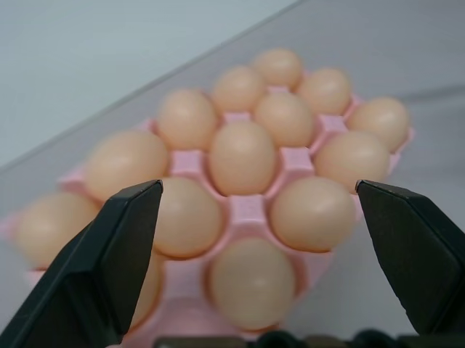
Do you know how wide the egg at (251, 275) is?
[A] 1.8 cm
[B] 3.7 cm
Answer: [B] 3.7 cm
